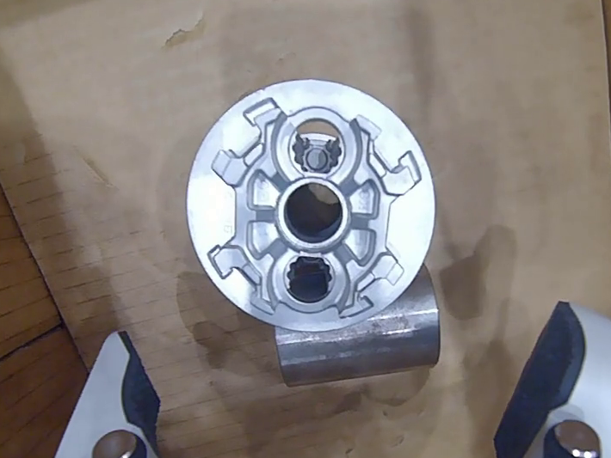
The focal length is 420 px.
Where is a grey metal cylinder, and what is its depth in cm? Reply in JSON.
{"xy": [396, 339], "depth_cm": 12.4}
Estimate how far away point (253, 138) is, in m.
0.09
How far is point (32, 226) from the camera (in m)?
0.14
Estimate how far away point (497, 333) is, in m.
0.17
